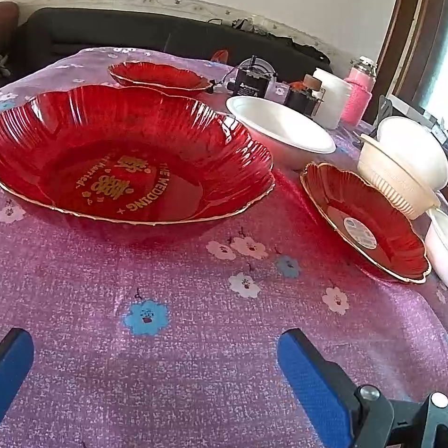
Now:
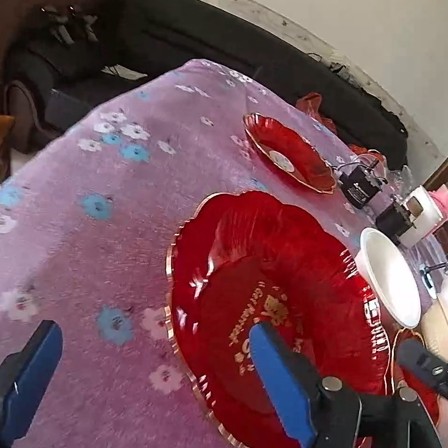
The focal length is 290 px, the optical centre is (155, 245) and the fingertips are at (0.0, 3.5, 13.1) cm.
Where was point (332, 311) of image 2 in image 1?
[195, 151]
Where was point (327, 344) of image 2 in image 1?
[198, 175]
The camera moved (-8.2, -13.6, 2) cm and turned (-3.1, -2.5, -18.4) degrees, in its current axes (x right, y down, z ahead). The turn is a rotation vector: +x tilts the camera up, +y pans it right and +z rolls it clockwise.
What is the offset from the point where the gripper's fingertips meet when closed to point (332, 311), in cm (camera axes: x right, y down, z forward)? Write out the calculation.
Same point in image 1: (195, 151)
Lens distortion: too large to triangulate
Depth by eye ~ 21.5 cm
Right of the camera ~ 15.4 cm
Down from the camera ~ 5.8 cm
From the fingertips = (right, down, depth) - fingertips = (15.4, 5.8, 21.5) - (0.0, 3.5, 13.1) = (15.4, 2.3, 8.4) cm
Between the fingers? no
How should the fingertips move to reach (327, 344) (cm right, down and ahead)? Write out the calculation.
Same point in image 1: (198, 175)
Lens distortion: too large to triangulate
Depth by eye ~ 20.6 cm
Right of the camera ~ 14.7 cm
Down from the camera ~ 8.4 cm
From the fingertips = (right, down, depth) - fingertips = (14.7, 8.4, 20.6) - (0.0, 3.5, 13.1) = (14.7, 4.9, 7.5) cm
Between the fingers? no
